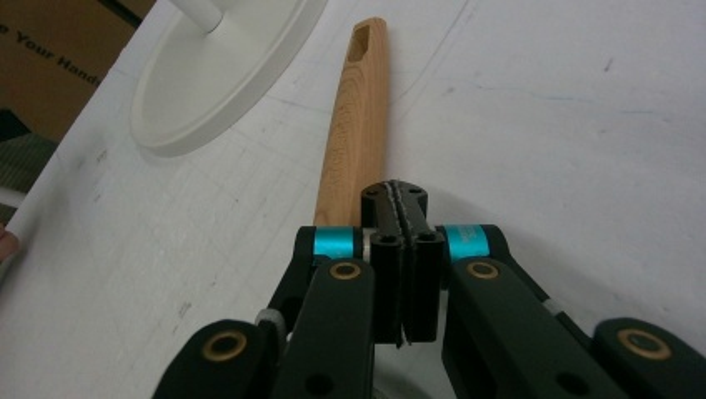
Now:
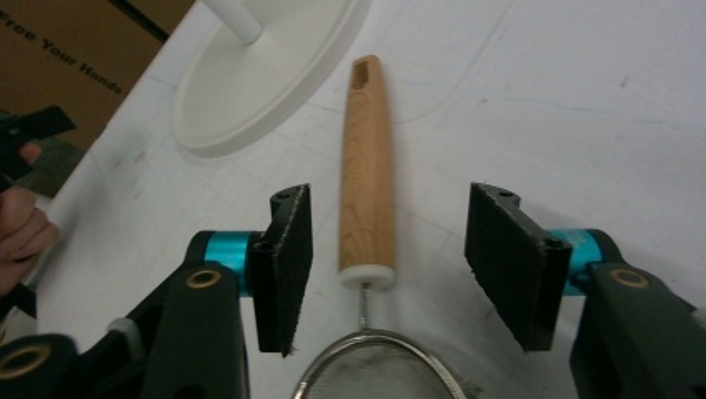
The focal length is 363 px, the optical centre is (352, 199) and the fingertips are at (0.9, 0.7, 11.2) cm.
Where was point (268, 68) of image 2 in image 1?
[228, 57]
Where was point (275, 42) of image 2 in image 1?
[235, 28]
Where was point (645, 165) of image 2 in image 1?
[632, 165]
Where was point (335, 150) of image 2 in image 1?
[293, 147]
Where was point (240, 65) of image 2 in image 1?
[200, 54]
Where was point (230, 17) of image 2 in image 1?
[190, 4]
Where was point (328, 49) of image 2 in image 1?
[287, 35]
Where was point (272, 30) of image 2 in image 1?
[232, 16]
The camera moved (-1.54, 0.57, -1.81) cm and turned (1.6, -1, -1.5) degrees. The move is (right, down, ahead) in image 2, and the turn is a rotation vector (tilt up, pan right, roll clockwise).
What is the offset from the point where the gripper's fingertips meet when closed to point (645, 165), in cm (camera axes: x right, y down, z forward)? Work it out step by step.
Same point in image 1: (632, 165)
Lens distortion: small
Corrected for the turn = (632, 165) rotated by (-1.6, 1, 1.5) degrees = (642, 182)
Disparity in y = 182 - 165 = 17 px
Pixels from centre = 182 - 199 = -17 px
Depth = (focal length * move down - pixels from centre * move ahead) / disparity = (363 * 0.57 - (-17) * (-1.81)) / 17 = (206.91 - 30.77) / 17 = 176.14 / 17 = 10.4 cm
Right of the camera = (x - centre x) * depth / focal length = (645 - 352) * 10.4 / 363 = 8.4 cm
Down from the camera = (y - centre y) * depth / focal length = (165 - 199) * 10.4 / 363 = -1.0 cm
From the fingertips = (right, down, depth) - fingertips = (8.4, -1.0, 10.4) - (0.9, 0.7, 11.2) = (7.5, -1.7, -0.8) cm
Between the fingers? no
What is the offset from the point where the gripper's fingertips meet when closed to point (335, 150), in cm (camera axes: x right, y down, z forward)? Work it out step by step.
Same point in image 1: (293, 147)
Lens distortion: small
Corrected for the turn = (293, 147) rotated by (-1.6, 1, 1.5) degrees = (301, 156)
Disparity in x = 301 - 335 = -34 px
Pixels from centre = 301 - 352 = -51 px
Depth = (focal length * move right - pixels from centre * move ahead) / disparity = (363 * (-1.54) - (-51) * (-1.81)) / (-34) = (-559.02 - 92.31) / (-34) = -651.33 / (-34) = 19.2 cm
Right of the camera = (x - centre x) * depth / focal length = (335 - 352) * 19.2 / 363 = -0.9 cm
Down from the camera = (y - centre y) * depth / focal length = (150 - 199) * 19.2 / 363 = -2.6 cm
From the fingertips = (right, down, depth) - fingertips = (-0.9, -2.6, 19.2) - (0.9, 0.7, 11.2) = (-1.8, -3.3, 8.0) cm
Between the fingers? no
